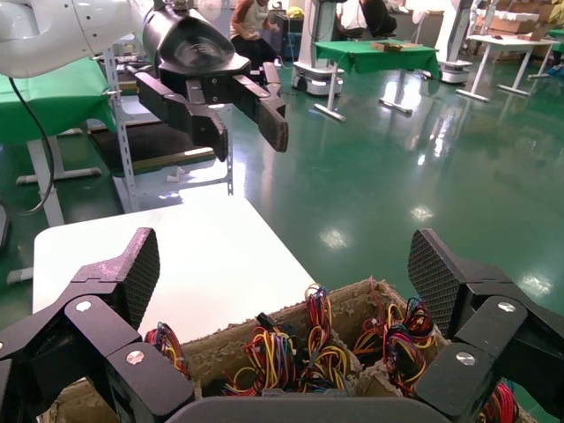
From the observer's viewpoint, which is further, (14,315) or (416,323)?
(14,315)

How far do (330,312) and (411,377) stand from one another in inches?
3.98

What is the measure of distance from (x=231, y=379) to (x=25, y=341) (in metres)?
0.360

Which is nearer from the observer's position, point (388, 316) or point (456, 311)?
point (456, 311)

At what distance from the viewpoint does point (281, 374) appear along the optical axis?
377 mm

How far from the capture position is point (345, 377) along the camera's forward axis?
0.391 metres

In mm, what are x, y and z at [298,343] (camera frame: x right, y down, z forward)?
(17, 141, 412)

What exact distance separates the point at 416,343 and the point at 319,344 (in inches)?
4.05

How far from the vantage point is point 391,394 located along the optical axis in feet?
1.278

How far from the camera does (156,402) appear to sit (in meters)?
0.066

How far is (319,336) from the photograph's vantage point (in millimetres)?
401

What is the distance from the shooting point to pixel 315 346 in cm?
39.6

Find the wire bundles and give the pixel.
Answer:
(278, 352)

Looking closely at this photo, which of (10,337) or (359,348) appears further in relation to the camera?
(359,348)

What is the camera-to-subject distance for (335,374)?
387 millimetres

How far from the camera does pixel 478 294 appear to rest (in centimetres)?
10.6

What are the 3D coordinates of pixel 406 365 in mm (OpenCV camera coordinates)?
(126, 156, 395)

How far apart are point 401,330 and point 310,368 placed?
4.06 inches
